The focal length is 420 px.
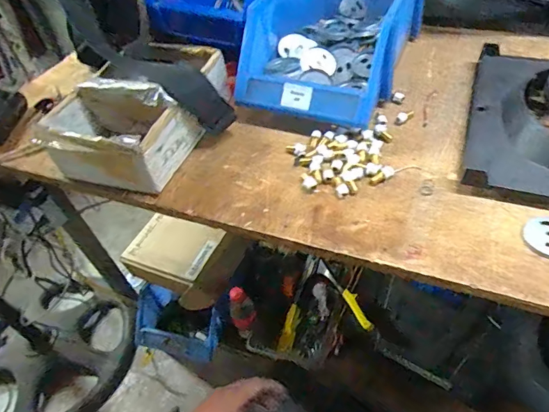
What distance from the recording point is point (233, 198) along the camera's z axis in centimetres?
49.9

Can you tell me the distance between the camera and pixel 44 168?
588 mm

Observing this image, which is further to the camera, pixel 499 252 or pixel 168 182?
pixel 168 182

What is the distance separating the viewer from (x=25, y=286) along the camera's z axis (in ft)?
4.643

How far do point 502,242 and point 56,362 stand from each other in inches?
50.97

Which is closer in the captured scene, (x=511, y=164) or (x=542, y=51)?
(x=511, y=164)

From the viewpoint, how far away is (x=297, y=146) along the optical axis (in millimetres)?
541

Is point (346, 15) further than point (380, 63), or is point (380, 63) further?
point (346, 15)

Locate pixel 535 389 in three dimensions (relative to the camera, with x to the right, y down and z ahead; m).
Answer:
(0.514, 0.359, 0.792)

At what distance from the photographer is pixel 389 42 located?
1.654 ft

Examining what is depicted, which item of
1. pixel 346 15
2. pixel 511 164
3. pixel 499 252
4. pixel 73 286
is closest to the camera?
pixel 499 252

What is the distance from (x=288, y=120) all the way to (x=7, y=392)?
1.203m

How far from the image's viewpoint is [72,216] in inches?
32.18

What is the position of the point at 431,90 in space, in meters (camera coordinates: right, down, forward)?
(0.235, -0.171, 0.598)

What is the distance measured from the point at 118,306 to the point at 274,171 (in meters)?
1.075

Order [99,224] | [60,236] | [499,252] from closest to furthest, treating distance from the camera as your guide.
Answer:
[499,252]
[60,236]
[99,224]

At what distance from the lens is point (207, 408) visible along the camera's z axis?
0.488 meters

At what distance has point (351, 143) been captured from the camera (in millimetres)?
522

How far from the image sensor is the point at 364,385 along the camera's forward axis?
916mm

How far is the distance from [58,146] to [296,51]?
345 millimetres

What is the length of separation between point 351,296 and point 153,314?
476 mm

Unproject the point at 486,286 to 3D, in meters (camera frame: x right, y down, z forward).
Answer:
(0.200, 0.076, 0.381)

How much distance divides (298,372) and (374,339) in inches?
7.43
